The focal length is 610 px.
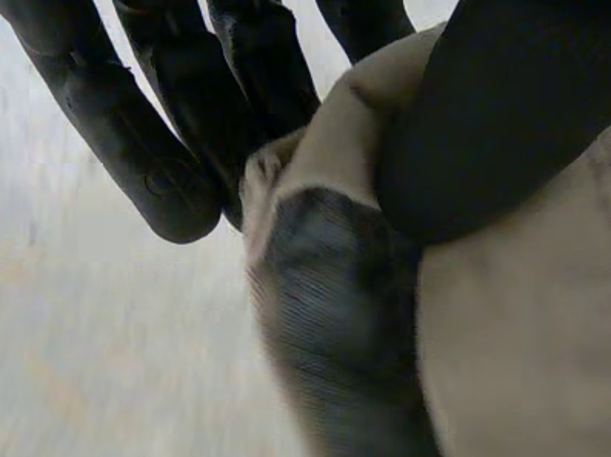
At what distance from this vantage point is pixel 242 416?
549mm

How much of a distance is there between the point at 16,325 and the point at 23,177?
5.55 inches

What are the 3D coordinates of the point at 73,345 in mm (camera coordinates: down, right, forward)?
(108, -214, 559)

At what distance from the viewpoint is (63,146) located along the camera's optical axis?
0.596m

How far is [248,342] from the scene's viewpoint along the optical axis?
55.9 cm

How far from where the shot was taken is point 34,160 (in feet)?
1.943

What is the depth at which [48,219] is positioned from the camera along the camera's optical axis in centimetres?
58.1

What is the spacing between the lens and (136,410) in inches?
21.59

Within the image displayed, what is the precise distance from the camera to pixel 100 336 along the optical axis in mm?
561

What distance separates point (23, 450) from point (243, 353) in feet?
0.695

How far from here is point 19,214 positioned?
0.581 meters

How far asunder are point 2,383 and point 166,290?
0.550 feet

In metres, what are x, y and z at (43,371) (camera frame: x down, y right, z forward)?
(0.131, -0.238, 0.554)

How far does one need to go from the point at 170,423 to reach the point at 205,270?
14.3 centimetres

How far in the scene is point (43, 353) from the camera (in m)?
0.557

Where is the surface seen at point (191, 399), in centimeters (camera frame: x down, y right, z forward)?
(15.6, -10.4, 55.1)
